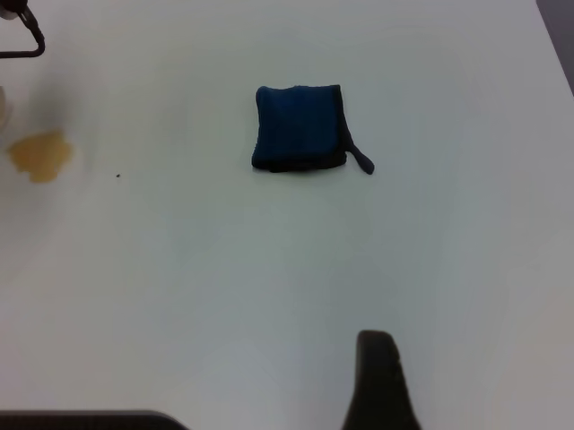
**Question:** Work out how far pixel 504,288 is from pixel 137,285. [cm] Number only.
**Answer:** 34.3

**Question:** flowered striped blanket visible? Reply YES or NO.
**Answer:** NO.

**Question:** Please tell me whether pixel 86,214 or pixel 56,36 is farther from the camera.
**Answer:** pixel 56,36

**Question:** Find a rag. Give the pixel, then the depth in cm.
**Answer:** 298,128, 59.8 centimetres

